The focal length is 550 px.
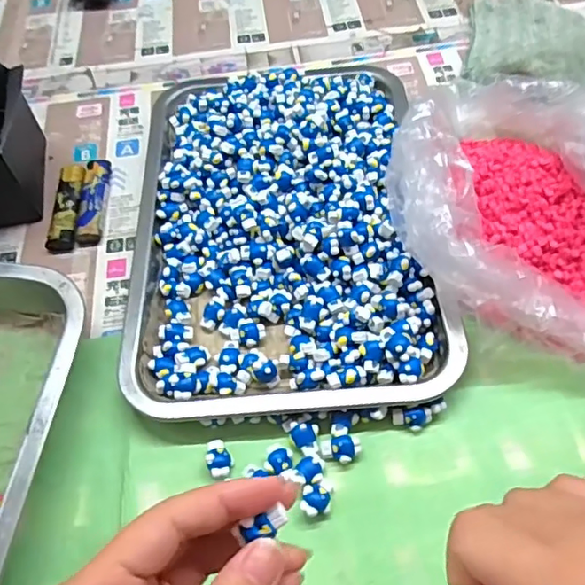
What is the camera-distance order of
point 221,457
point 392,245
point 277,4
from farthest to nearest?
point 277,4
point 392,245
point 221,457

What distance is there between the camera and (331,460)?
0.317 metres

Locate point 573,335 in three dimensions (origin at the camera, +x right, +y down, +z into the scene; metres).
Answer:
(0.160, 0.025, 0.316)

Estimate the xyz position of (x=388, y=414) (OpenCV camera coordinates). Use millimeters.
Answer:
(56, 71, 325)

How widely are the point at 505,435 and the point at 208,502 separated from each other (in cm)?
19.4

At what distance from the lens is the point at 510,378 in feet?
1.097

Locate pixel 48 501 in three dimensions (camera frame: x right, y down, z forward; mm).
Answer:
(-139, 119, 316)

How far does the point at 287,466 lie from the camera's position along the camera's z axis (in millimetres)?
311

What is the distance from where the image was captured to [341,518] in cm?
30.1

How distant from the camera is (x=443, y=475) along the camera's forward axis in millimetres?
310

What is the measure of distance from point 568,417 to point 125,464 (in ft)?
0.857

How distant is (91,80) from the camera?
1.728 feet

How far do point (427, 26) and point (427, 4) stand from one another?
0.038 metres

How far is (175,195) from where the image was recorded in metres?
0.409

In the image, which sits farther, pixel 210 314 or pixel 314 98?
pixel 314 98

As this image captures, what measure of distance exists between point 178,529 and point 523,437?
212 mm

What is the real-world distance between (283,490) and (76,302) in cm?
19.7

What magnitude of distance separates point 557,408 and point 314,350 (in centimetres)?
14.7

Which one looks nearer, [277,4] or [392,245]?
[392,245]

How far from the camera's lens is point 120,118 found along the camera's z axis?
498 mm

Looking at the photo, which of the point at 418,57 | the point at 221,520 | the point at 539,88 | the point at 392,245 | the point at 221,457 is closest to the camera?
the point at 221,520

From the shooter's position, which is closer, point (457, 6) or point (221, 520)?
point (221, 520)

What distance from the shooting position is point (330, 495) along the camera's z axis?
0.304 m
